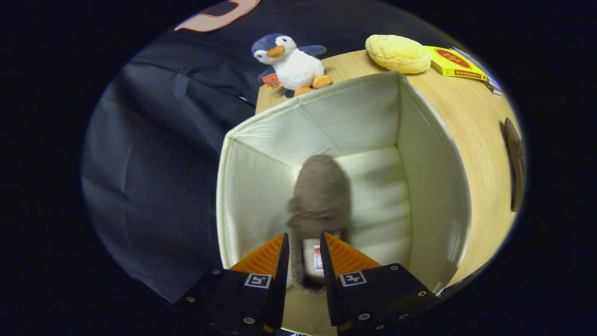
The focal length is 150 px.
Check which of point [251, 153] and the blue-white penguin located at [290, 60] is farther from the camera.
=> the blue-white penguin located at [290, 60]
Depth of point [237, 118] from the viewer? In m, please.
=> 0.649 metres
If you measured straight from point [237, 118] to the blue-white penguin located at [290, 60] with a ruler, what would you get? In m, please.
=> 0.502 metres
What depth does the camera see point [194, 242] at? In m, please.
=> 0.400 metres
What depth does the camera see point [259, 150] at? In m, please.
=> 0.196 metres
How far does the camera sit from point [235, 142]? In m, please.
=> 0.162 metres
